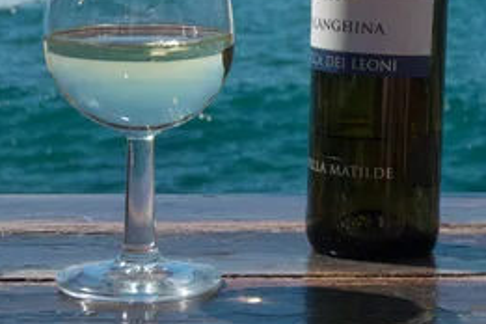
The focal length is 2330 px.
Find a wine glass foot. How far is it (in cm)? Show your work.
Position in the image: (138, 282)
Edges: (56, 282), (220, 280)
Apparent size = √((220 - 56)² + (282 - 280)²) = 164 px
Physical size ≈ 6.9 cm
Distance from the camera = focal length · physical size / apparent size = 2330 · 6.9 / 164 = 98.0 cm
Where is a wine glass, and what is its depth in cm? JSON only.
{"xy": [138, 92], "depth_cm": 94.2}
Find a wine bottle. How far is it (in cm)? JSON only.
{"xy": [378, 23], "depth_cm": 100.7}
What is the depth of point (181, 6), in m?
0.943
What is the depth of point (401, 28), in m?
1.008
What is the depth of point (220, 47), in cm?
95.1
